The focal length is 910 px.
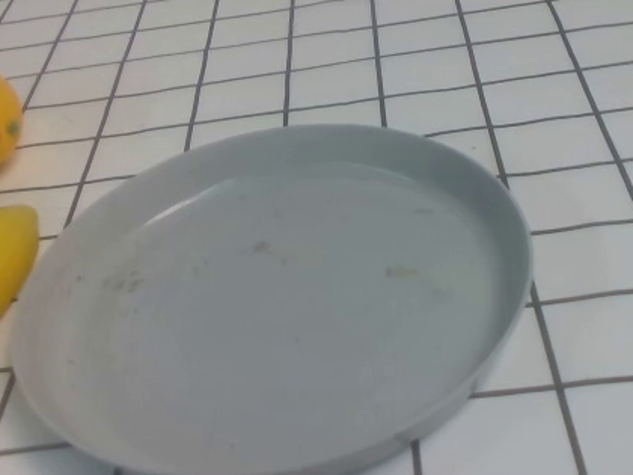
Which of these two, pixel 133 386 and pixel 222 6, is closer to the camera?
pixel 133 386

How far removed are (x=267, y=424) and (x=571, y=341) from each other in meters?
0.110

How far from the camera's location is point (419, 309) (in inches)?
13.36

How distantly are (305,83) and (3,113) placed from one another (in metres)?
0.153

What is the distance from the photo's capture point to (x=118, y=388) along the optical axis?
0.333 meters

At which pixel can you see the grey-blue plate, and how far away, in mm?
[272, 302], 357 mm

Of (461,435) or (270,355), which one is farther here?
(270,355)

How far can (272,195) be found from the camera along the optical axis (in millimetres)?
416

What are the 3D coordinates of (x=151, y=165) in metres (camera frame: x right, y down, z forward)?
(-0.081, -0.035, 0.458)

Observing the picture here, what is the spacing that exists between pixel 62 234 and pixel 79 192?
6.7 cm

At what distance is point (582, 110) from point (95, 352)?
250 mm

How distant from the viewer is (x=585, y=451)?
0.914 feet

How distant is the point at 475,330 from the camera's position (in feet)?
1.062

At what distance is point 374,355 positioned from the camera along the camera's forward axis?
0.324 m

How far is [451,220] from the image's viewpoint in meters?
0.378

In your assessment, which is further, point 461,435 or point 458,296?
point 458,296

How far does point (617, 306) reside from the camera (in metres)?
0.327

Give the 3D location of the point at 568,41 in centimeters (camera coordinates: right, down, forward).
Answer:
(13.6, -10.5, 49.1)
